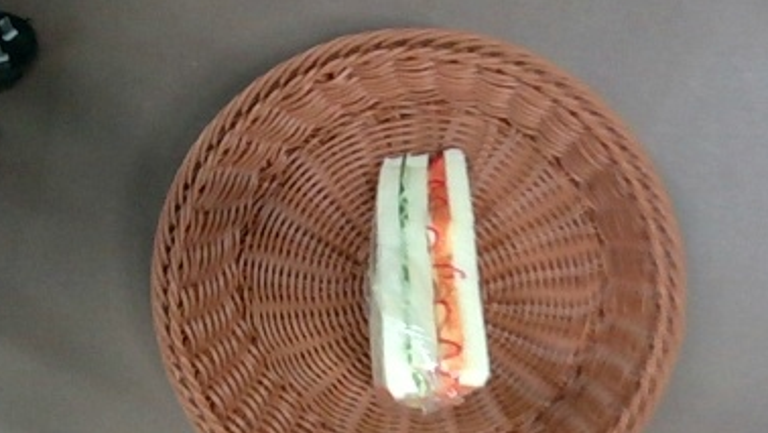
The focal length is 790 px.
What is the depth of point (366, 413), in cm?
48.2
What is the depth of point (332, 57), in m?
0.410
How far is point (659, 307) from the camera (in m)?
0.436
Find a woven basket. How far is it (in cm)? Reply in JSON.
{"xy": [263, 236], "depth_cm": 46.6}
